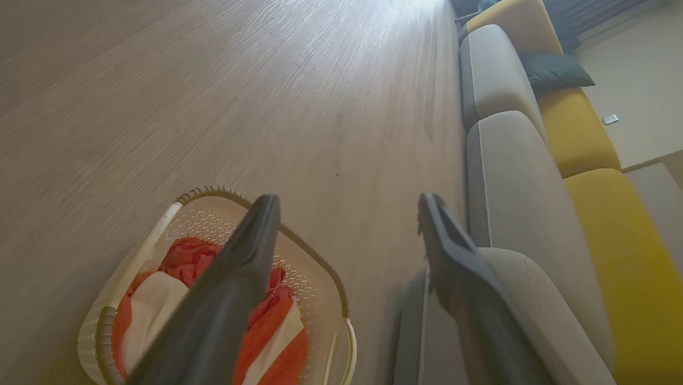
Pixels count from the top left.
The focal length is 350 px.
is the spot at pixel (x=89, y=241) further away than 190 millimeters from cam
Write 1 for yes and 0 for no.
1
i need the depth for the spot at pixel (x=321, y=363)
500 millimeters.
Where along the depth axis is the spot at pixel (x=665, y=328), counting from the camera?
1269 millimeters.
